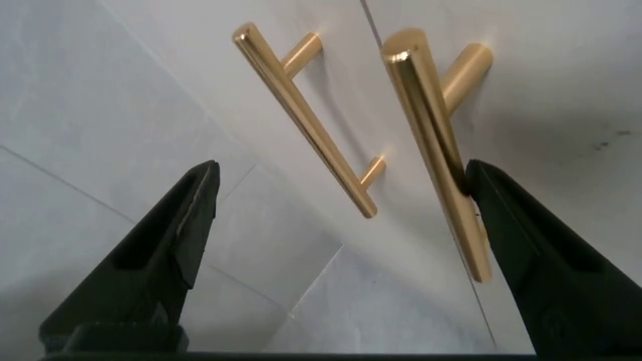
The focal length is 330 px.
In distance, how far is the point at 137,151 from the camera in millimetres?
488

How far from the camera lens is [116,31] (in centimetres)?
41.6

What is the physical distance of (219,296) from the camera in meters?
0.686

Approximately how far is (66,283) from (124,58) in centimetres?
35.5

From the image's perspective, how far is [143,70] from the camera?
1.477 feet

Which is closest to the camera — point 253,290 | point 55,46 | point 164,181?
point 55,46

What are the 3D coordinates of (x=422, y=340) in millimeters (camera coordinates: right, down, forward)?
(211, 333, 680)

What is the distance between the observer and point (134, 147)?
0.483 meters

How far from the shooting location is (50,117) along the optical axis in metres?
0.413

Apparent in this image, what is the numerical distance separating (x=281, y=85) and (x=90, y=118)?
420 millimetres

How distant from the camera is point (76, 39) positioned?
398mm

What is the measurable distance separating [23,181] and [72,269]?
0.514 ft

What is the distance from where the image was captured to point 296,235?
2.457ft

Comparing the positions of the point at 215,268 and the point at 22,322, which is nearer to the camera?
the point at 22,322

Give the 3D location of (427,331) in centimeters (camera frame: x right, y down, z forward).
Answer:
(22.2, 31.6, 68.3)

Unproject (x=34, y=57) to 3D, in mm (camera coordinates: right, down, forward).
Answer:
(-338, -145, 384)

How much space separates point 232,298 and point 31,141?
0.462 meters

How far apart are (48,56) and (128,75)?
0.084 m

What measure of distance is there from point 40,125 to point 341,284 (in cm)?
68.2

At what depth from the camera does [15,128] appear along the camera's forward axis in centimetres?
39.8

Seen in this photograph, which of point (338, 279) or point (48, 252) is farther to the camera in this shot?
point (338, 279)

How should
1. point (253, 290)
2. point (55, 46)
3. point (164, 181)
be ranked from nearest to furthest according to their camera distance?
point (55, 46) → point (164, 181) → point (253, 290)
